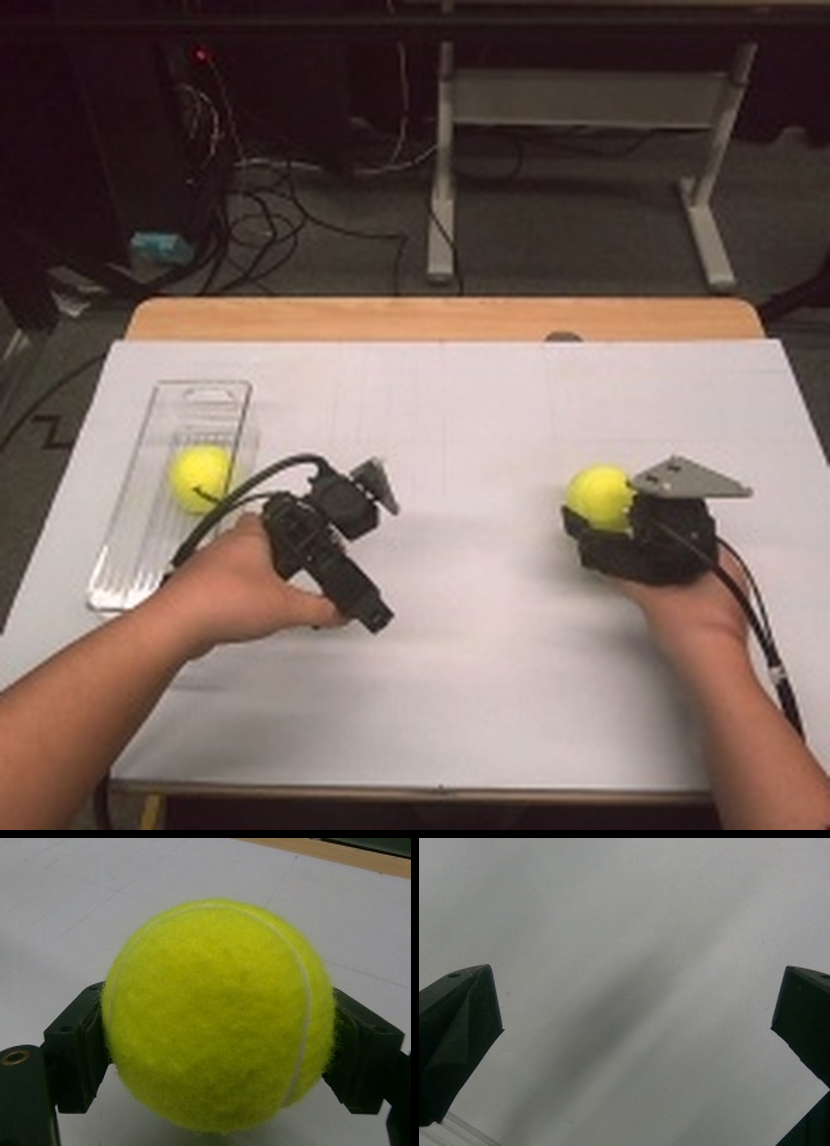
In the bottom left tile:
Input: How far is the spot at pixel column 28, row 860 located from the spot at pixel column 275, row 909? Report lengths in centimeters.
Output: around 24.4 centimeters
Input: How far is the spot at pixel column 402, row 993 located from the spot at pixel column 41, row 969? Report lengths in centimeters.
Output: around 23.3 centimeters
Input: How far is the spot at pixel column 45, row 878 located from the spot at pixel column 51, row 923? Report lengths in centimeters.
Output: around 7.1 centimeters
Input: Compare the spot at pixel column 51, row 923 with the spot at pixel column 28, row 860: which one is closer to the camera?
Output: the spot at pixel column 51, row 923
Input: Are the camera and the spot at pixel column 275, row 909 separated by more than 10 centimeters?
Output: yes
